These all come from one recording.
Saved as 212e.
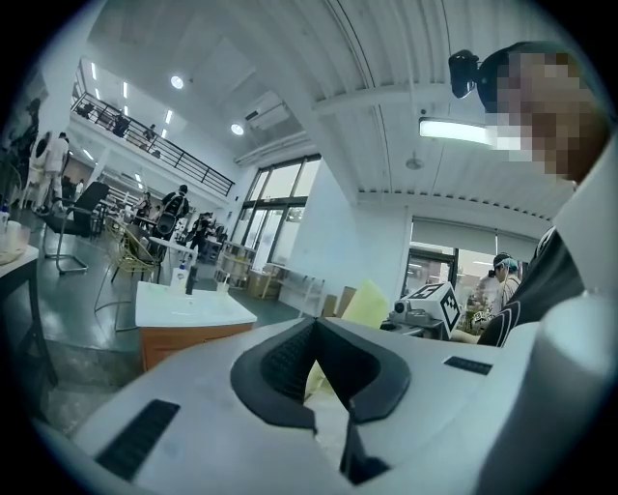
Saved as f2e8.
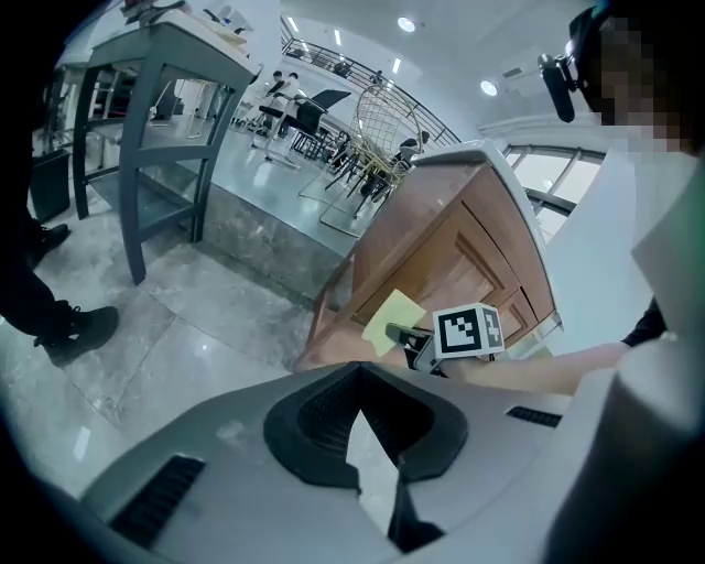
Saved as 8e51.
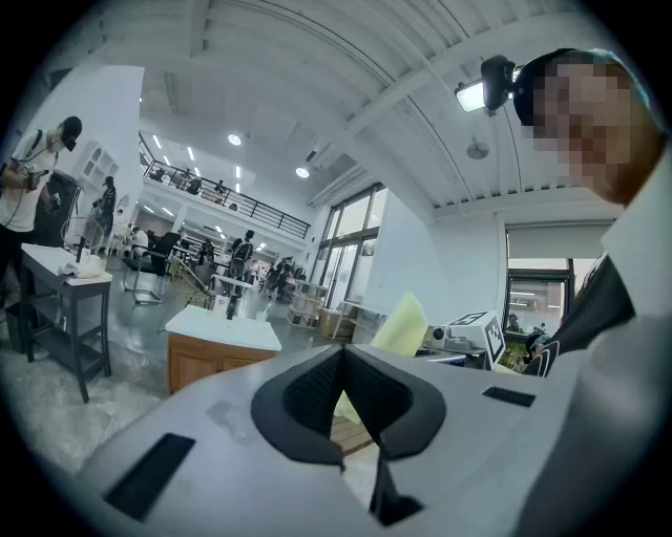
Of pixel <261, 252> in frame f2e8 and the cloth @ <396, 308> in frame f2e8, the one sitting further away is pixel <261, 252> in frame f2e8.
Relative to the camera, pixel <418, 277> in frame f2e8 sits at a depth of 1.0ft.
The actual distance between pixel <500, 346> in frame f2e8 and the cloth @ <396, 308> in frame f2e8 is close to 0.6ft.
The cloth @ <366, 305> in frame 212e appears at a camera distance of 0.5ft.
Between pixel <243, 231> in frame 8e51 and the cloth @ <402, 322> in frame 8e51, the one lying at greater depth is pixel <243, 231> in frame 8e51.
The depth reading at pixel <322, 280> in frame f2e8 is 2.5ft.
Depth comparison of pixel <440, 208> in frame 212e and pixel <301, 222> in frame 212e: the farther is pixel <301, 222> in frame 212e.
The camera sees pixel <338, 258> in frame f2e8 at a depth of 2.3ft.
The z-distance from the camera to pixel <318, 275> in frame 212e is 9.8ft.
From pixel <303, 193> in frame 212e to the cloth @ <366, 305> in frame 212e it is 14.3ft.
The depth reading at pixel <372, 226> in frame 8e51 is 13.9ft.
